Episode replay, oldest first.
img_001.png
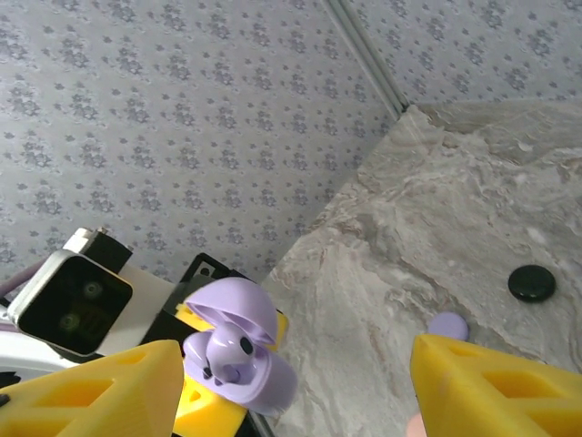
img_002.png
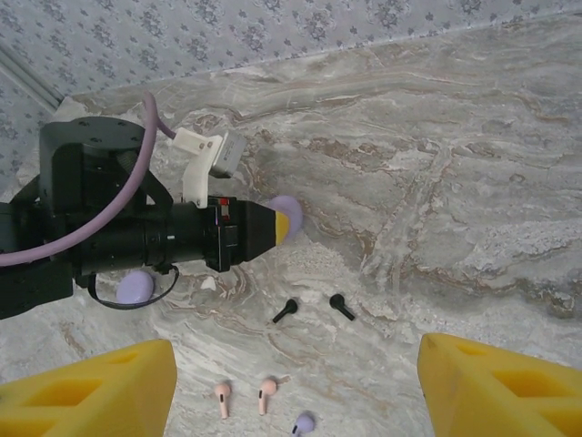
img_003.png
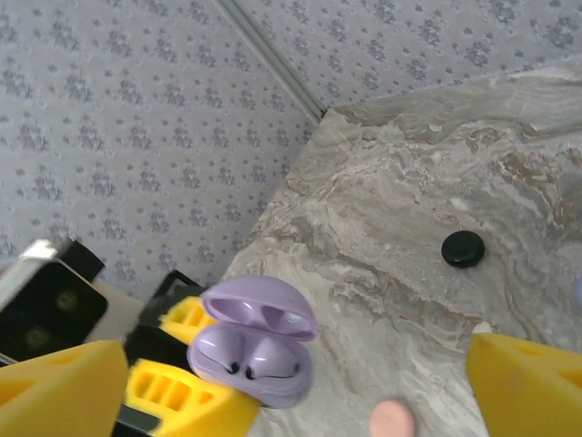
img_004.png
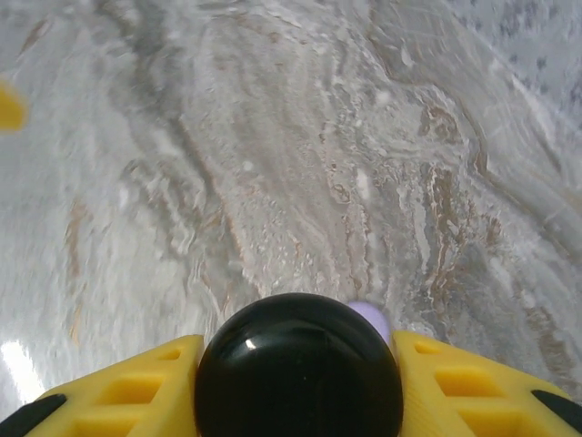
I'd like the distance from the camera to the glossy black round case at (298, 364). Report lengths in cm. 8.0 cm
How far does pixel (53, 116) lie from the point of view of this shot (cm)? 33.6 cm
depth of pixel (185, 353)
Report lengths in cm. 8.1 cm
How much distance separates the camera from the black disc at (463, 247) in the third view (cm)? 42.3 cm
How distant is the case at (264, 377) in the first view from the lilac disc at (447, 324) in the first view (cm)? 40.5 cm
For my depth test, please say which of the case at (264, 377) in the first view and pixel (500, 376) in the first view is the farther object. the case at (264, 377) in the first view
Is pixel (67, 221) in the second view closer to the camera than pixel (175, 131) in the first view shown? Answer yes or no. yes
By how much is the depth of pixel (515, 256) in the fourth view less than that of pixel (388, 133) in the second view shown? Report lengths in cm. 12.8 cm
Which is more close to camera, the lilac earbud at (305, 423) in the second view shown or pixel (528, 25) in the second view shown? the lilac earbud at (305, 423) in the second view shown
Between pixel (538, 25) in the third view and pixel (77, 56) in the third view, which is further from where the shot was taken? pixel (77, 56) in the third view
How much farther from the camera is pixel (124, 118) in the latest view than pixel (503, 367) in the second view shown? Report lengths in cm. 27.3 cm
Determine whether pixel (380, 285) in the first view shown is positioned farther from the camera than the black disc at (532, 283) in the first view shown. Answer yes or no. yes
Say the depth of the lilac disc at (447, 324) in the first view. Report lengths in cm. 45.2 cm
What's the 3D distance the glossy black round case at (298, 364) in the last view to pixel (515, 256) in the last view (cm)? 34.2 cm
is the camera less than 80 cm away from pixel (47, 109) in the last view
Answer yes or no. yes
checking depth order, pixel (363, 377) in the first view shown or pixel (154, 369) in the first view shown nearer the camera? pixel (154, 369) in the first view shown
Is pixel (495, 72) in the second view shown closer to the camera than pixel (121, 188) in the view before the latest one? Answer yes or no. yes
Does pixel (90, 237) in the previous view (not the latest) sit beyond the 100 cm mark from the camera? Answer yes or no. no
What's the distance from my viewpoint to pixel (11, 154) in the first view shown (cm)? 59.6 cm
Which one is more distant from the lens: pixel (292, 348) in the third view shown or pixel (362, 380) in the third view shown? pixel (362, 380) in the third view shown
